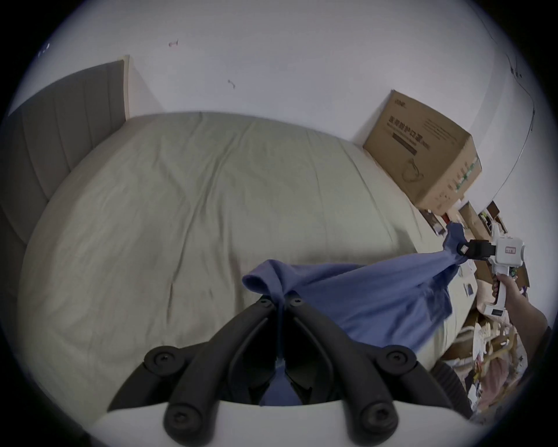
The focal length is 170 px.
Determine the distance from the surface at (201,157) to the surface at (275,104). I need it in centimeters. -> about 59.8 centimeters
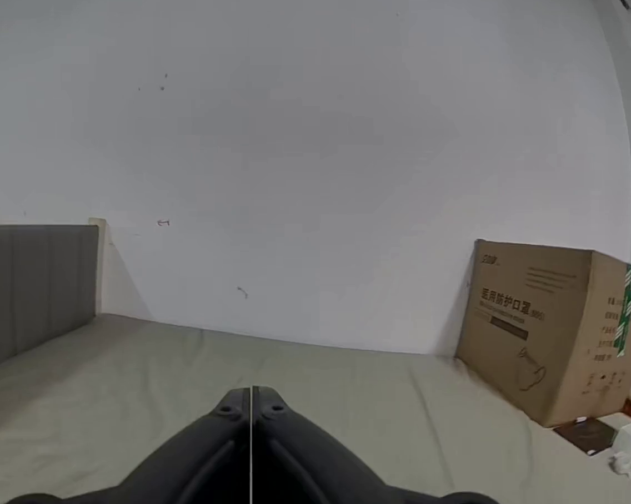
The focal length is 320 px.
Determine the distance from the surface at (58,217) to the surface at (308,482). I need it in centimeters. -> about 144.8 centimeters
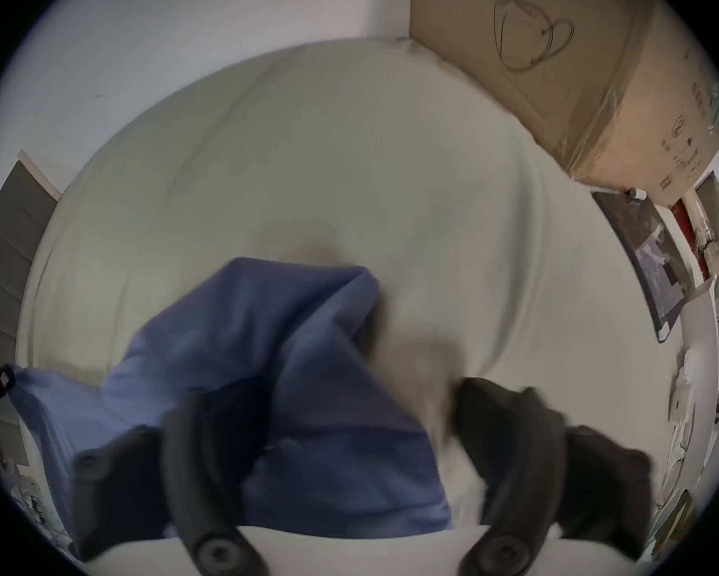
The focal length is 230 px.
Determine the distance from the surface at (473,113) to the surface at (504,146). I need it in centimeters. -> about 5.8 centimeters
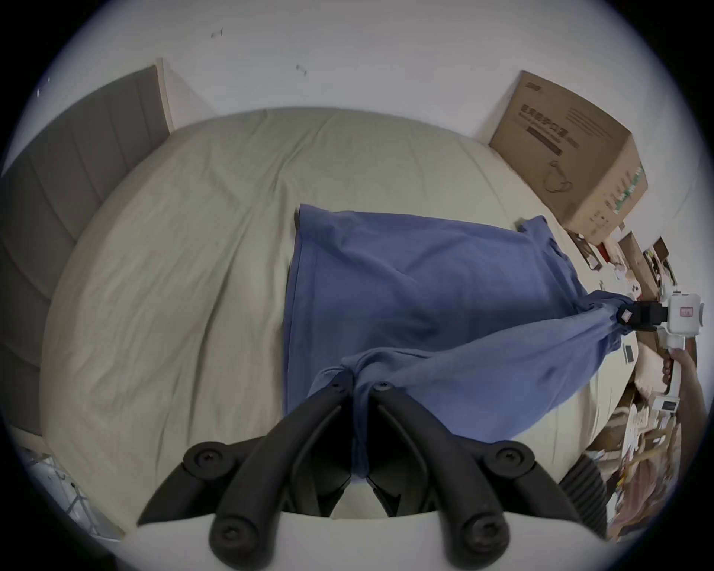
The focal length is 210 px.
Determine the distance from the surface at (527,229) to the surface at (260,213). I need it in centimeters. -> about 52.1 centimeters
